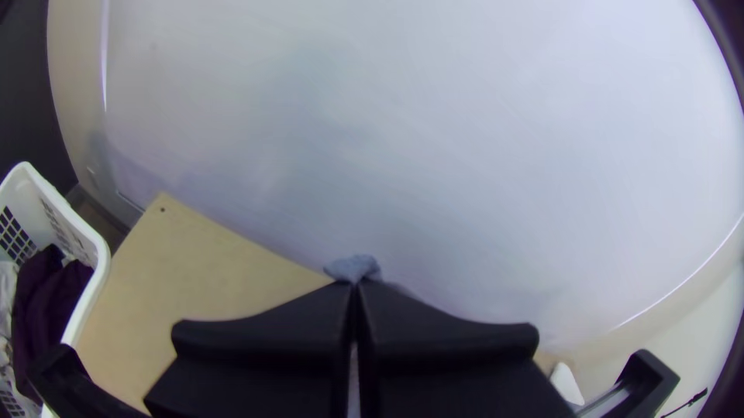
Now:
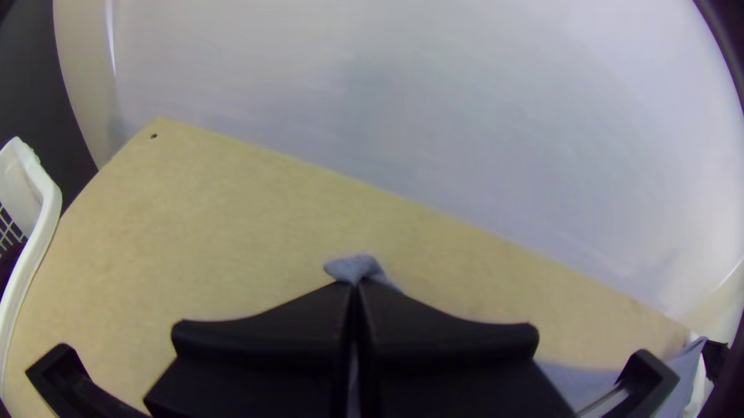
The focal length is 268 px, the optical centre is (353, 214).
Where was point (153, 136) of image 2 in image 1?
[162, 210]
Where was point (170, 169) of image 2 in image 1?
[179, 236]
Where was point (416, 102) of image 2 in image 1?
[315, 197]
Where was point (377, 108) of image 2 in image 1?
[293, 196]
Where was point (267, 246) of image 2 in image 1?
[231, 284]
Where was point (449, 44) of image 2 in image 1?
[337, 171]
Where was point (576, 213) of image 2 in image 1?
[425, 267]
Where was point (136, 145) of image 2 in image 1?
[150, 215]
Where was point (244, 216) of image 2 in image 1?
[220, 268]
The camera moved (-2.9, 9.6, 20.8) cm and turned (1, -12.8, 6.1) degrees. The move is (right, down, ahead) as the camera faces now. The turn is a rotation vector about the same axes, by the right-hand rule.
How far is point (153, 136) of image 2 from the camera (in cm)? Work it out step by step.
In image 1: (162, 210)
Lens distortion: too large to triangulate
Depth ≈ 18.5 cm
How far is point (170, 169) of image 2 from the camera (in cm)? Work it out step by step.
In image 1: (179, 236)
Lens distortion: too large to triangulate
Depth ≈ 16.7 cm
